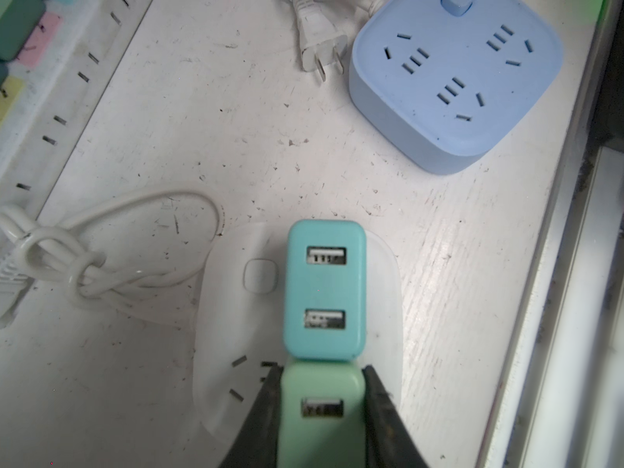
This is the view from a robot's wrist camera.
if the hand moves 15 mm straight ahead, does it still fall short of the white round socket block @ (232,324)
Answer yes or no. yes
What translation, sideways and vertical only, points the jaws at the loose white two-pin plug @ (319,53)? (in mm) right: 1 mm, then up: 106 mm
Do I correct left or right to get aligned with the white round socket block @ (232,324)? left
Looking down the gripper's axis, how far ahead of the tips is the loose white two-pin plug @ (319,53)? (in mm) 137 mm
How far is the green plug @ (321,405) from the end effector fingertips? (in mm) 17 mm
